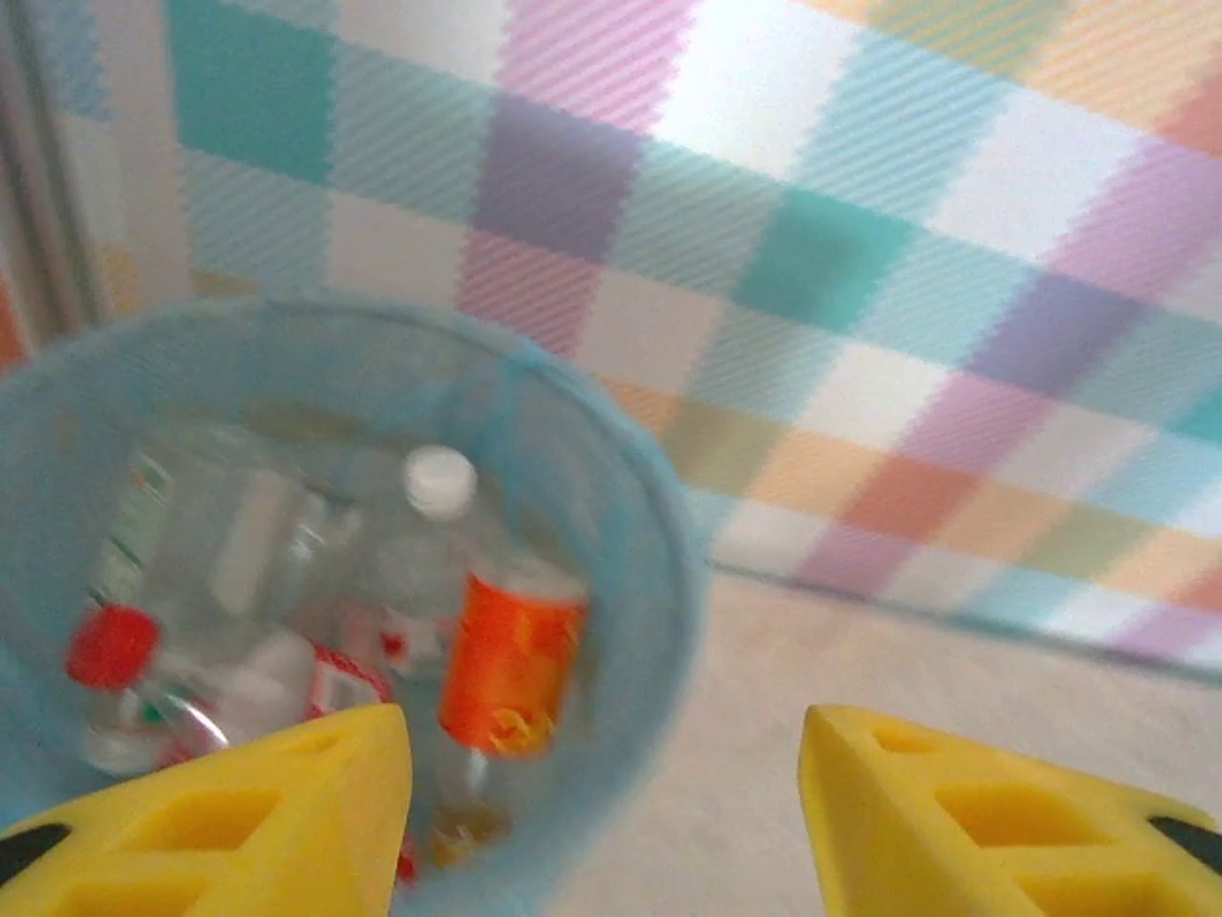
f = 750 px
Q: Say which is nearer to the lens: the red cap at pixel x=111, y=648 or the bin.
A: Should be the red cap.
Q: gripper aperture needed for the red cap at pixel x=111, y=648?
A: The red cap at pixel x=111, y=648: about 0.028 metres.
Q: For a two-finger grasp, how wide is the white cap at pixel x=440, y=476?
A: My estimate is 0.035 metres.
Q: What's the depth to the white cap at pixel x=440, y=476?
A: It's 0.361 metres away.
